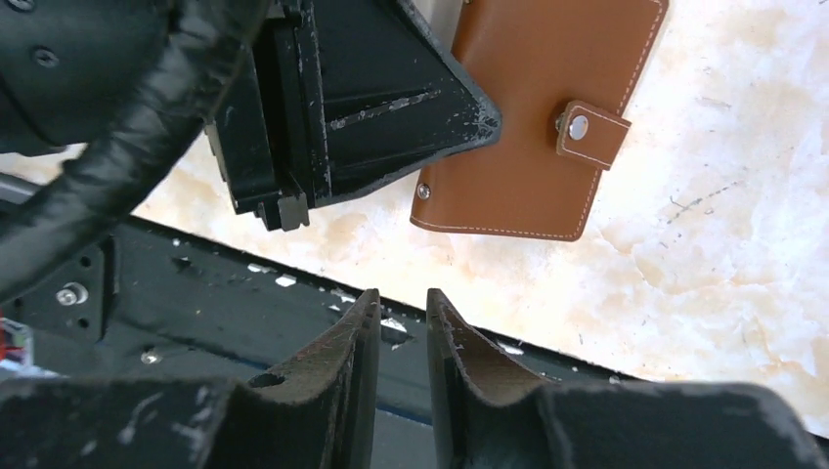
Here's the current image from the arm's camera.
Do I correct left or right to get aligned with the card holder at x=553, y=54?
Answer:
Right for the card holder at x=553, y=54.
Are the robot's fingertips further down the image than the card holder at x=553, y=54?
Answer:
Yes.
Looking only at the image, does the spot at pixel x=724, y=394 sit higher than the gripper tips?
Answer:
No.
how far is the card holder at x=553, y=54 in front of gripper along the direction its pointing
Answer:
Something like 2.8 inches.
